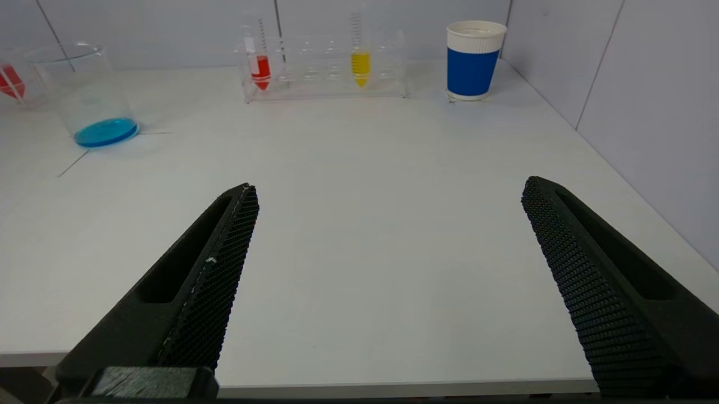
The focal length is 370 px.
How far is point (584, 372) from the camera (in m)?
0.215
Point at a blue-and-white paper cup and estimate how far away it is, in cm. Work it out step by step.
Position in the image: (475, 37)
Edges: (447, 60), (496, 60)
Span in pixels = 496 − 447 = 49 px
Real span ≈ 6.3 cm
Depth = focal length × real span / span in pixels = 370 × 6.3 / 49 = 47.6 cm
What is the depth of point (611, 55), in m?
0.377
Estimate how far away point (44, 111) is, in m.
0.539
